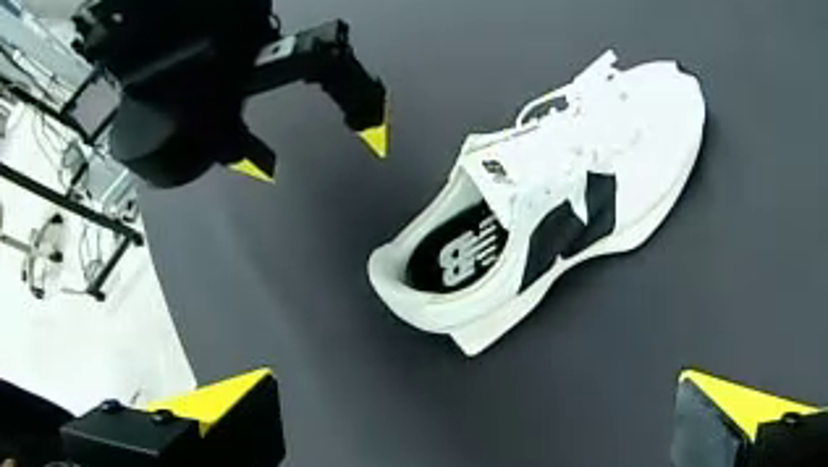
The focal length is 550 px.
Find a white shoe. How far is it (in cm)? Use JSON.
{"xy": [577, 184], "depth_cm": 36.7}
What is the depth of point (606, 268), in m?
0.419
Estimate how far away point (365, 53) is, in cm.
62.4
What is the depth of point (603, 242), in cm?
40.1
